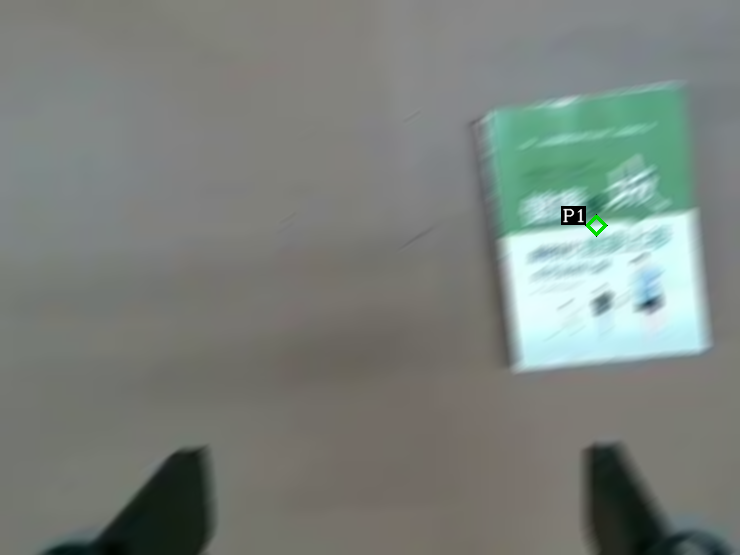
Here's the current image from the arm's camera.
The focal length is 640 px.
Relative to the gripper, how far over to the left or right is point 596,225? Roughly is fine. 15 centimeters right.
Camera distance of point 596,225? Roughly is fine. Approximately 58 centimeters.
